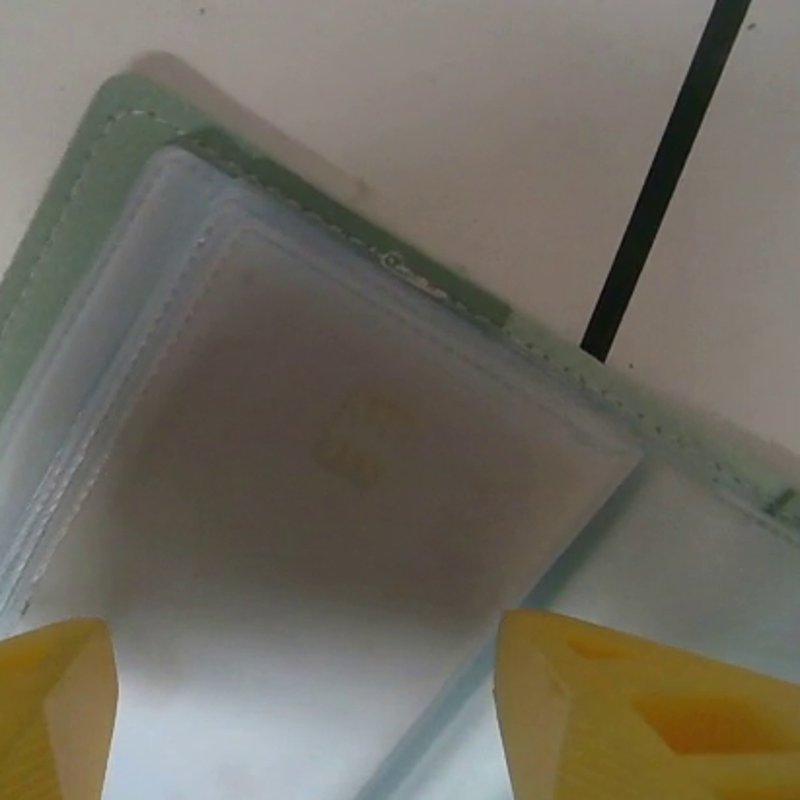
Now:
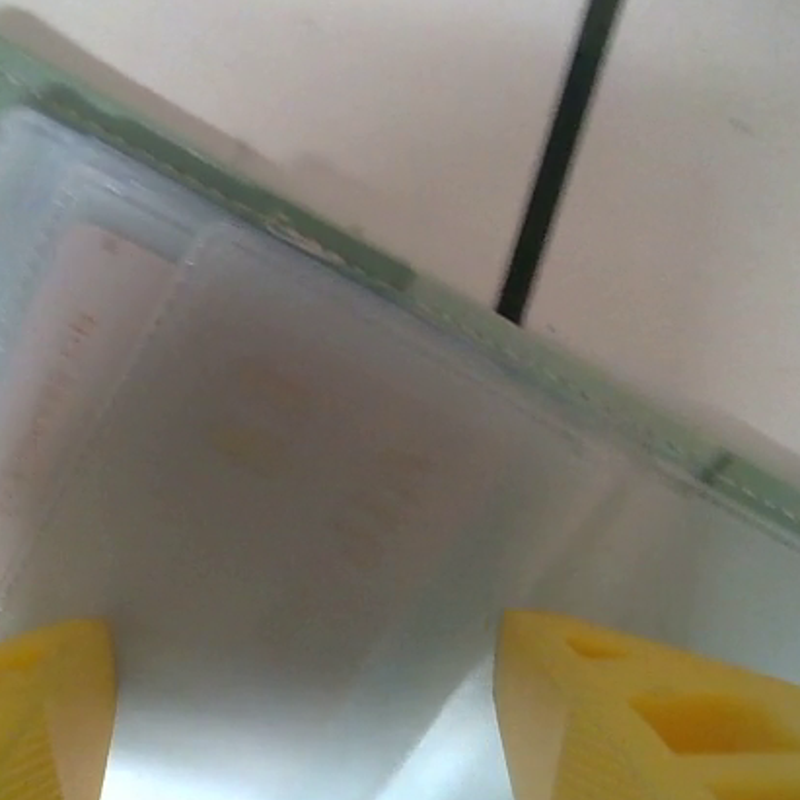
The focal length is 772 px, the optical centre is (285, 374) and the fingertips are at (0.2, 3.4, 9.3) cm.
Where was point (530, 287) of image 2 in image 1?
[618, 325]
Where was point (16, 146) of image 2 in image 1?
[164, 181]
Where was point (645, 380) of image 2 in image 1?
[715, 418]
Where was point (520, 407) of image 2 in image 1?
[599, 437]
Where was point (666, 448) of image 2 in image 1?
[733, 483]
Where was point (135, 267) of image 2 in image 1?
[264, 296]
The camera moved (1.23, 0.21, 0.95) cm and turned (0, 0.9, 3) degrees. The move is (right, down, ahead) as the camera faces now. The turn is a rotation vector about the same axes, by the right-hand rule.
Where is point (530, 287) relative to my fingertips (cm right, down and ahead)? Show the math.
In image 1: (618, 325)
Lens distortion: small
Without the rotation = (618, 325) rotated by (0, -0.9, -3) degrees = (601, 308)
Disparity in x = 601 - 530 = 71 px
Pixels from centre = 601 - 285 = 316 px
Depth = (focal length · move right - pixels from centre · move ahead) / disparity = (772 · 1.23 - 316 · 0.95) / 71 = (949.56 - 300.2) / 71 = 649.36 / 71 = 9.1 cm
Right of the camera = (x - centre x) · depth / focal length = (530 - 285) · 9.1 / 772 = 2.9 cm
Down from the camera = (y - centre y) · depth / focal length = (287 - 374) · 9.1 / 772 = -1.0 cm
Offset = (right, down, depth) - fingertips = (2.9, -1.0, 9.1) - (0.2, 3.4, 9.3) = (2.7, -4.4, -0.2) cm
Would closing now pinch that exact spot? no
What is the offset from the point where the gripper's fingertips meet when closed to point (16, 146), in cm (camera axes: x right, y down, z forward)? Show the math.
In image 1: (164, 181)
Lens distortion: small
Without the rotation = (164, 181) rotated by (0, -0.9, -3) degrees = (142, 187)
Disparity in x = 142 - 16 = 126 px
Pixels from centre = 142 - 285 = -143 px
Depth = (focal length · move right - pixels from centre · move ahead) / disparity = (772 · 1.23 - (-143) · 0.95) / 126 = (949.56 - (-135.85)) / 126 = 1085.41 / 126 = 8.6 cm
Right of the camera = (x - centre x) · depth / focal length = (16 - 285) · 8.6 / 772 = -3.0 cm
Down from the camera = (y - centre y) · depth / focal length = (146 - 374) · 8.6 / 772 = -2.5 cm
Offset = (right, down, depth) - fingertips = (-3.0, -2.5, 8.6) - (0.2, 3.4, 9.3) = (-3.2, -5.9, -0.7) cm
Would closing now pinch that exact spot? no
